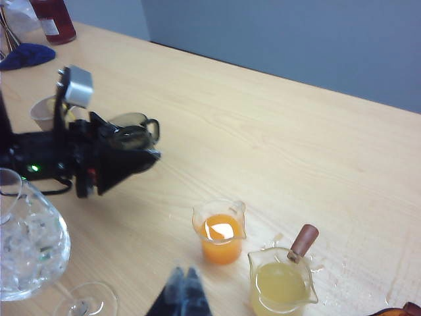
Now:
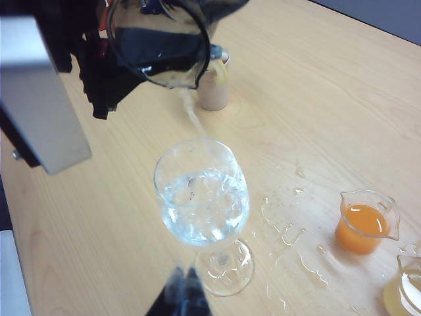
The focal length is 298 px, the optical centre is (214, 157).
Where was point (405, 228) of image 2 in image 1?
[263, 227]
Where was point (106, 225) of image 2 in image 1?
out of view
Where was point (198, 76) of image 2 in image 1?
moved
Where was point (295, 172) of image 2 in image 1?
[160, 200]
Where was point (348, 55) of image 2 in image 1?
[203, 87]
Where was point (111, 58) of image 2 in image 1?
moved
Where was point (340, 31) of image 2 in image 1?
[195, 69]
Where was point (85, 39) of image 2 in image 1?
moved
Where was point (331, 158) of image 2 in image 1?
[194, 179]
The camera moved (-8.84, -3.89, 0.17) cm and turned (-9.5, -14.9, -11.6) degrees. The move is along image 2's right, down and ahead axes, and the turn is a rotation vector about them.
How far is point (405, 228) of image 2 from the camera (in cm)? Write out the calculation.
Match in image 1: (263, 227)
Lens distortion: small
With the camera's turn undone = (263, 227) rotated by (9.5, 14.9, 11.6) degrees = (334, 196)
Disparity in x = 334 - 405 = -71 px
Pixels from centre = 334 - 214 = 120 px
Depth = (focal length * move right - pixels from centre * move ahead) / disparity = (298 * (-8.84) - 120 * 0.17) / (-71) = (-2634.32 - 20.4) / (-71) = -2654.72 / (-71) = 37.4 cm
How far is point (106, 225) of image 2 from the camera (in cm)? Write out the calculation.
Match in image 1: out of view, so can't triangulate
Depth: about 43.5 cm
